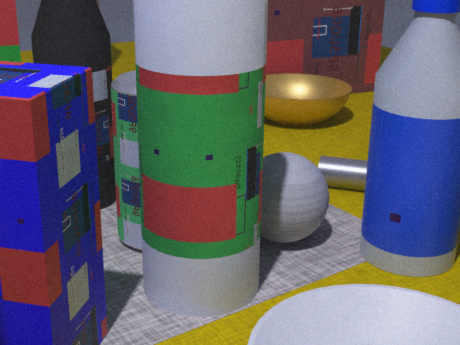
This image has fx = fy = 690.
Along the viewing direction, how far away is point 59,115? Give it in meters. 0.318
What is the depth value of the bowl at 303,90? Give it in meters. 0.854
Which object, point 67,108 or the ball at 292,198, has more distance to the camera? ball at 292,198
Distance from camera to point 29,30 minus distance to point 98,308: what is it? Give it in meters. 4.526
Guess how far point 168,3 is from the lens. Give it in meters. 0.359
What's the depth of point 341,92 in this frame? Give it in meters. 0.818
Need depth of point 457,130 from the camera. Give it in meters. 0.438
